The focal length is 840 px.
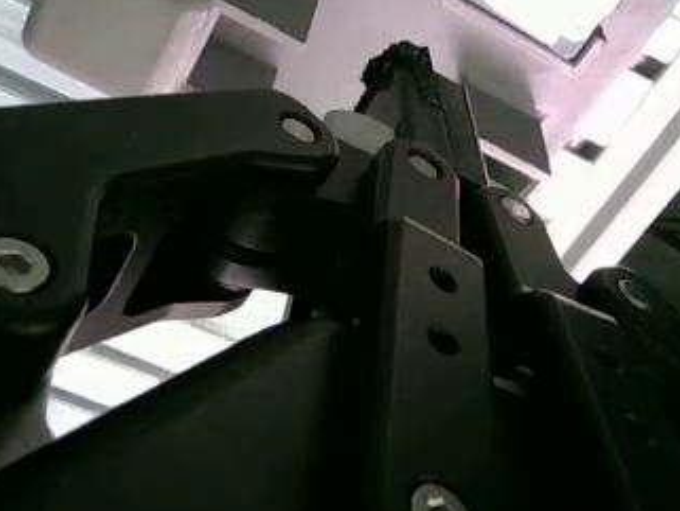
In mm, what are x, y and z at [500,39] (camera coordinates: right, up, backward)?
(57, 77, -291)

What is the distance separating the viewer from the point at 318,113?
315 mm

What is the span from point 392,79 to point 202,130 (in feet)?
0.206

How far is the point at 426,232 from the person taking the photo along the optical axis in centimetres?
10.5

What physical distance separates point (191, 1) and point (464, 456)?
0.103 m

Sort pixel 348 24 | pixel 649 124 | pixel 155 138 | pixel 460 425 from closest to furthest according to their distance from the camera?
1. pixel 460 425
2. pixel 155 138
3. pixel 348 24
4. pixel 649 124

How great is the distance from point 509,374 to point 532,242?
2.6cm

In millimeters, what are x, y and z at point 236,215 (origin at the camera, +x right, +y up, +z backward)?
(-14, 5, -111)

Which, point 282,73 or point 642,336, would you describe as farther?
point 282,73

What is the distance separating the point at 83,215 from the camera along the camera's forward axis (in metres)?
0.084

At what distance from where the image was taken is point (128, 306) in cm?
10.7

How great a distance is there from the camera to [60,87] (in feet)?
1.066

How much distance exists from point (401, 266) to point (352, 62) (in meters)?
0.218

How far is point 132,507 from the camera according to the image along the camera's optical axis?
6.5 centimetres

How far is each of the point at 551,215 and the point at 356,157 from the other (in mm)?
229

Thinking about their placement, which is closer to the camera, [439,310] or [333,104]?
[439,310]

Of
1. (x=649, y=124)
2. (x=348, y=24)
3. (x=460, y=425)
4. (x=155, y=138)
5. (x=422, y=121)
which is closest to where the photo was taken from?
(x=460, y=425)

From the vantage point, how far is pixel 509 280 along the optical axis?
0.369 feet

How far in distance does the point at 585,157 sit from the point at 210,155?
0.252 metres

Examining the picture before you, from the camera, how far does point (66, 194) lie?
3.38 inches

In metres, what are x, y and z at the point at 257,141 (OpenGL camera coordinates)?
(-0.011, 0.015, -0.109)

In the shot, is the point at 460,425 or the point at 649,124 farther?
the point at 649,124

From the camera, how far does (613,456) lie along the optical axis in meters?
0.082
